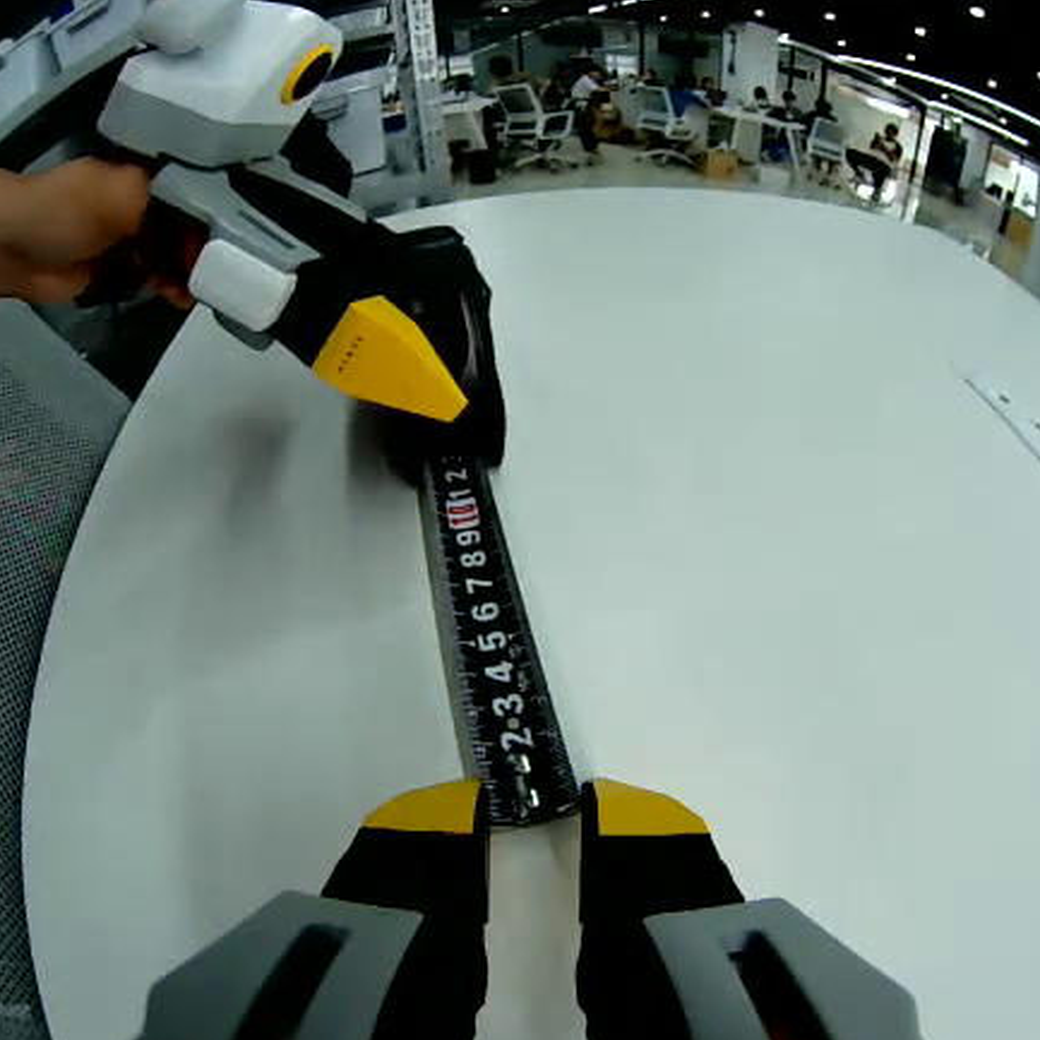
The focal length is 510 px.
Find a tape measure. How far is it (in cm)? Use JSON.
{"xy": [507, 716], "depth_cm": 12.0}
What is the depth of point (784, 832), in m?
0.113
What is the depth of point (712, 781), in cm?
12.5
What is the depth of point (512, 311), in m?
0.291
